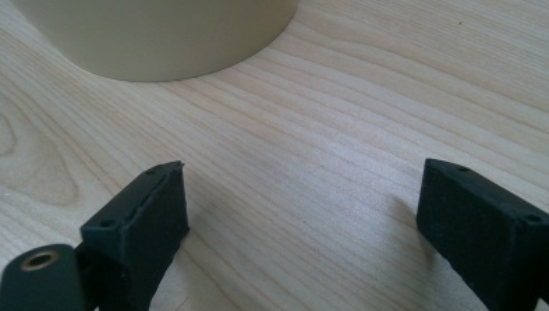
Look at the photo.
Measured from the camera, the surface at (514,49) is 14 centimetres away.
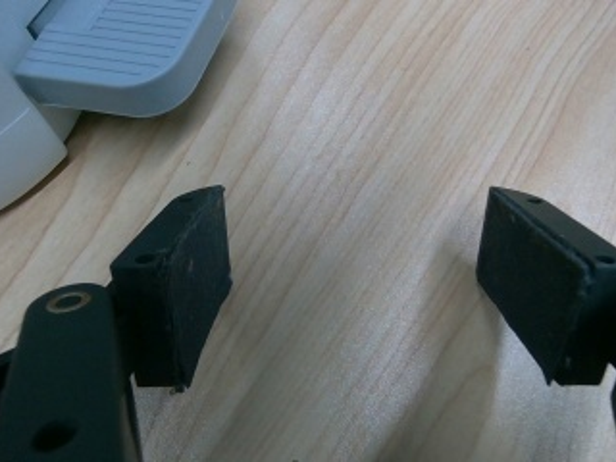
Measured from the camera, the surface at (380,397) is 9 centimetres away.
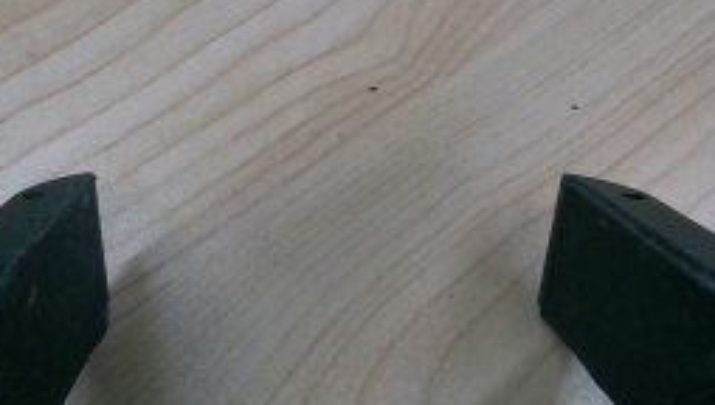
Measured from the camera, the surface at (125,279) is 10 centimetres away.
